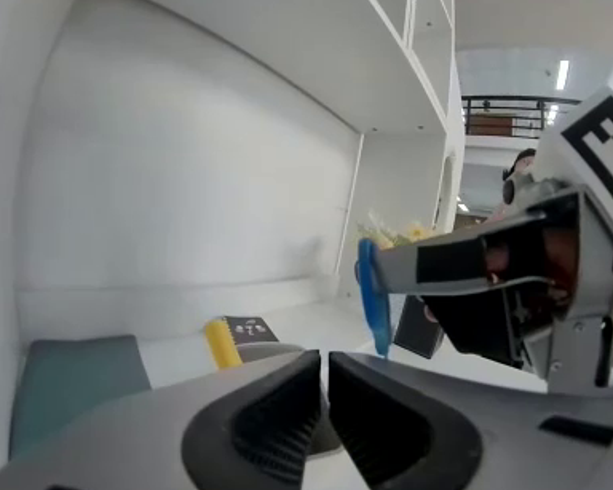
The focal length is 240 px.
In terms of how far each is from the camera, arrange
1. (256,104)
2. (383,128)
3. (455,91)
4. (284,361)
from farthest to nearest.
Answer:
(455,91) > (383,128) > (256,104) > (284,361)

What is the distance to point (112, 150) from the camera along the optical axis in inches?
10.66

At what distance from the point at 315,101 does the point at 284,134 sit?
0.418 feet

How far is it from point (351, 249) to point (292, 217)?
0.727 feet

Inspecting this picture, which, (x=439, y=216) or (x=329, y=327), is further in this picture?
(x=439, y=216)

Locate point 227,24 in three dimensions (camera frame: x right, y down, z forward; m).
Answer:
(-0.127, -0.336, 0.281)

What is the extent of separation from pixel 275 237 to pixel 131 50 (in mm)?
420

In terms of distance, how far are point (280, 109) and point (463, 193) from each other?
475.9 centimetres

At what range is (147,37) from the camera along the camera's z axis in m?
0.247

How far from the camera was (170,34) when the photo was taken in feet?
0.875

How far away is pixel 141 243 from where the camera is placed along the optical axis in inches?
12.97

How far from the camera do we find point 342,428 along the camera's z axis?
0.093 m

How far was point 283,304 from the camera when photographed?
54.7 centimetres

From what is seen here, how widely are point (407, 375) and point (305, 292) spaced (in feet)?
1.738

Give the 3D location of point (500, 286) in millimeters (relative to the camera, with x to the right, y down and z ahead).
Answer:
(94, 21, 97)

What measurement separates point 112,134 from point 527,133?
490.2 centimetres

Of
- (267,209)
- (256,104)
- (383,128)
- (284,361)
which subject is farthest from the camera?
(383,128)

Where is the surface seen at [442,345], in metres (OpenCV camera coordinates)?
(0.321, 0.244, 0.503)

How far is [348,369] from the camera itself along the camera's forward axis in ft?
0.291

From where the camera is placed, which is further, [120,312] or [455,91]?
[455,91]

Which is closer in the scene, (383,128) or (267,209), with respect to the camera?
(267,209)

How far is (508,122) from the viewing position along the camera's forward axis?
9.774ft

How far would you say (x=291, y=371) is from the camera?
0.282ft
